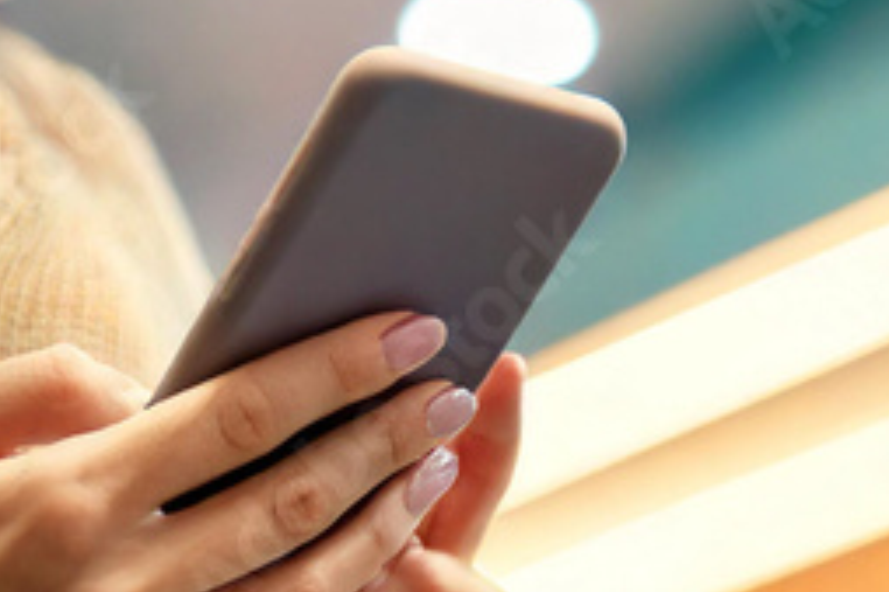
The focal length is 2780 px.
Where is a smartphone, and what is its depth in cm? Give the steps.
Location: (407, 222)
Endpoints: (155, 397), (589, 96)
Size in the image = sqrt((589 - 155)**2 + (397 - 96)**2) = 528 px
Real size ~ 12.0 cm
Depth = focal length * real size / size in the image = 2780 * 12.0 / 528 = 63.2 cm
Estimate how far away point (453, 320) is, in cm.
66.5
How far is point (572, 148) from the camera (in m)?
0.64
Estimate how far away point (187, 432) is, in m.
0.62
